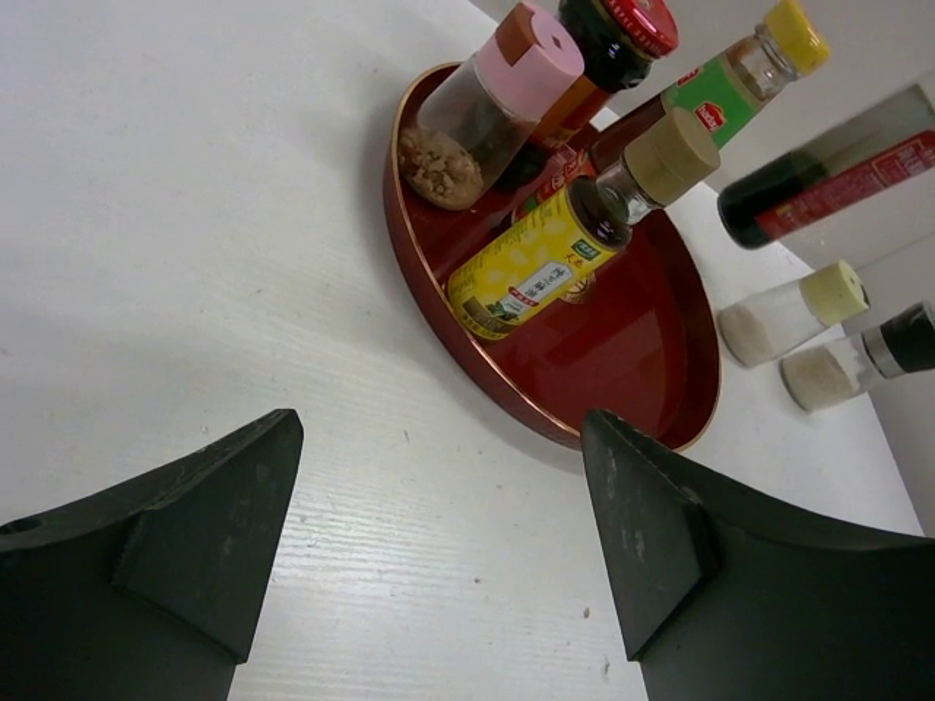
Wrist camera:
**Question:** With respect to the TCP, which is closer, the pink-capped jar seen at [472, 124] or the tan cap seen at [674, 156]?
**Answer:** The tan cap.

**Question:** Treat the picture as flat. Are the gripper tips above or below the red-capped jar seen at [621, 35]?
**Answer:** Below.

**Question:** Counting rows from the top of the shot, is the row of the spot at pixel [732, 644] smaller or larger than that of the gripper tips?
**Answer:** Larger.

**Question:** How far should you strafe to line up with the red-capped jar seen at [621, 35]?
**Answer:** Right by 9.2 cm.

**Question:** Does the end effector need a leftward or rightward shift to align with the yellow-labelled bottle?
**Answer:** Right.

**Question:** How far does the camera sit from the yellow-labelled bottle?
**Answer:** 23.5 cm.

